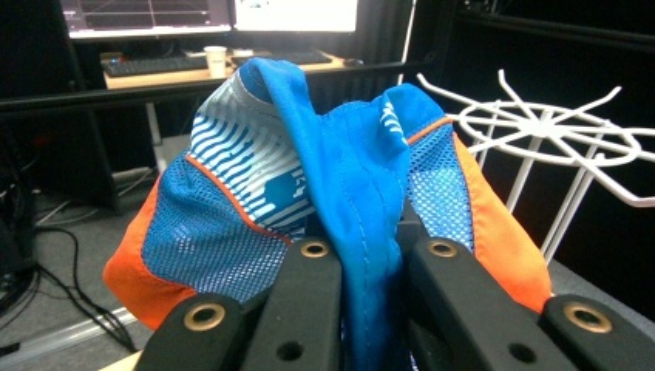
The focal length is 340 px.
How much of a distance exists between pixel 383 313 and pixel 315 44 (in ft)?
6.249

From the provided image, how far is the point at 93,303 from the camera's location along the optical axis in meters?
1.227

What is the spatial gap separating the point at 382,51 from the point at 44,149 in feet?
6.012

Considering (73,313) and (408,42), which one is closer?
(73,313)

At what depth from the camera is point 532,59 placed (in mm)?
1263

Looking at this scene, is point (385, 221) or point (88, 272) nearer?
point (385, 221)

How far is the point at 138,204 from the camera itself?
1748 mm

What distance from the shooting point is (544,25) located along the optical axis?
113.1 centimetres

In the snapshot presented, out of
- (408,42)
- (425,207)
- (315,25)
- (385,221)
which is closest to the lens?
(385,221)

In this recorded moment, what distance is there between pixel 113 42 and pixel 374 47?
1.363 meters

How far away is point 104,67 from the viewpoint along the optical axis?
1.178 m

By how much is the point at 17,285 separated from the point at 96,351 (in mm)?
462

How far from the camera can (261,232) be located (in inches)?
4.10

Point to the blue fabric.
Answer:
(363, 209)

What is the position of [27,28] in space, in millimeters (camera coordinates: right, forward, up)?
(-1011, 1123, 529)

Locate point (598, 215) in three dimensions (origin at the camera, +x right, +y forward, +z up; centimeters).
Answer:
(102.5, 125.8, -11.3)

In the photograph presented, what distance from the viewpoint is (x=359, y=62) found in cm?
137.1

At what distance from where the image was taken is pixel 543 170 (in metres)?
1.373
